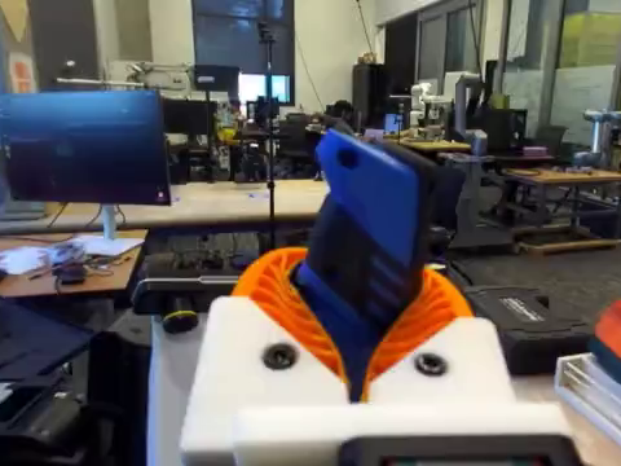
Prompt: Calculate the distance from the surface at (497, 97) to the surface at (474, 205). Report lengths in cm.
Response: 114.5 centimeters or so.

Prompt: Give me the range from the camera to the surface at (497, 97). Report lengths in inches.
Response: 164.6 inches or so.

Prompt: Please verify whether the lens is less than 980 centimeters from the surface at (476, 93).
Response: yes

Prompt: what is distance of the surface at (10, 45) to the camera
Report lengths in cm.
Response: That's 282.2 centimeters.

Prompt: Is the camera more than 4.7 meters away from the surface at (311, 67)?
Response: yes

